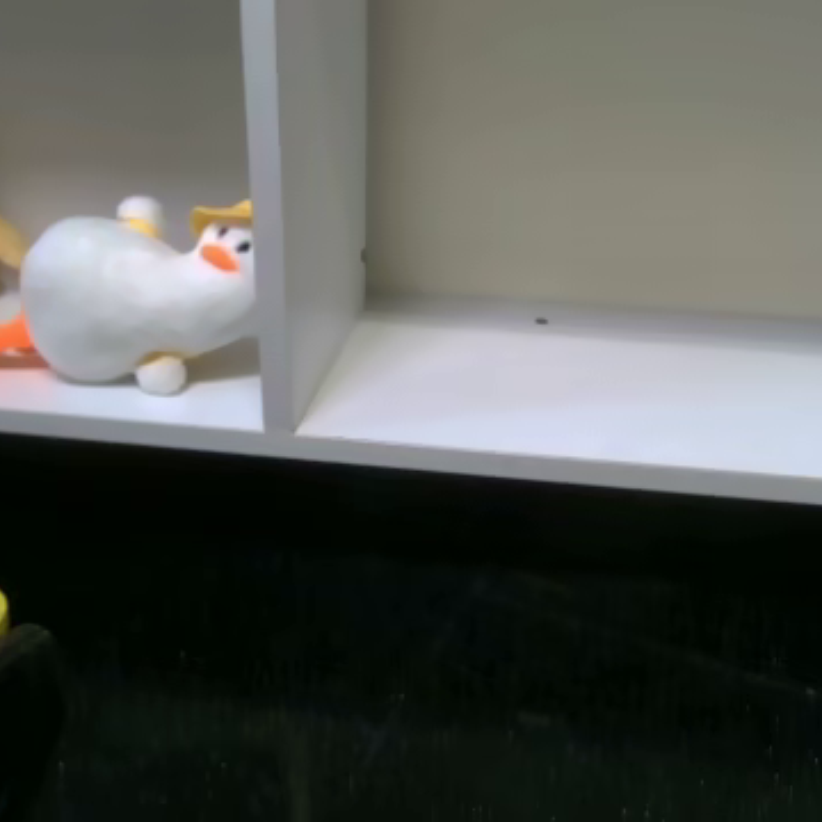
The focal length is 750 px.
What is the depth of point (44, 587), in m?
0.360
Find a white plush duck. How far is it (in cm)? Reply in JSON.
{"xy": [135, 307], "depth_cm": 32.8}
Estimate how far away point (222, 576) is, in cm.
37.0
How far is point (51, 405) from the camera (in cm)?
33.6
